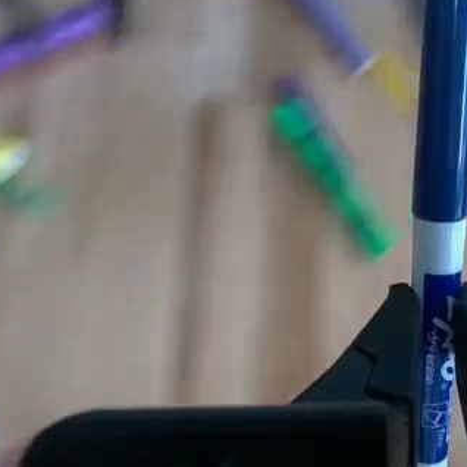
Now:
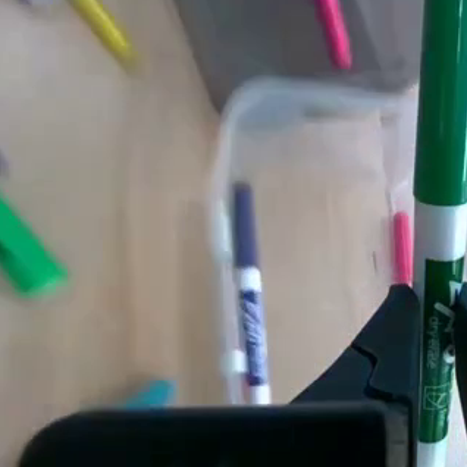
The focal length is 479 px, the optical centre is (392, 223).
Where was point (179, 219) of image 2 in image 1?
hidden
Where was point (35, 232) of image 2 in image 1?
[374, 214]
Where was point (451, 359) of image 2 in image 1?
on the gripper
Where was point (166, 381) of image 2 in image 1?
hidden
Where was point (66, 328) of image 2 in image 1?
[395, 276]
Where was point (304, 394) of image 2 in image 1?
on the gripper
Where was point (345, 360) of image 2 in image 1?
on the gripper
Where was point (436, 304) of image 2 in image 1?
on the gripper
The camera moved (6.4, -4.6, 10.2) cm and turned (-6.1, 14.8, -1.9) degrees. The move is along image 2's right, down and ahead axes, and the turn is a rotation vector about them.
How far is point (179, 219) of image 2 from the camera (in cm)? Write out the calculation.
Match in image 1: hidden, so can't triangulate
Estimated depth ≈ 24.5 cm
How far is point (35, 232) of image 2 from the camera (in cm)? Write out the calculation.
Match in image 1: (374, 214)
Lens distortion: small
Without the rotation = (374, 214) rotated by (6.1, -14.8, 1.9) degrees = (246, 158)
Shift in x = 246 - 35 = 211 px
Pixels from centre = 246 - 392 = -146 px
Depth = (focal length · move right - pixels from centre · move ahead) / shift = (479 · 6.4 - (-146) · 10.2) / 211 = (3065.6 - (-1489.2)) / 211 = 4554.8 / 211 = 21.6 cm
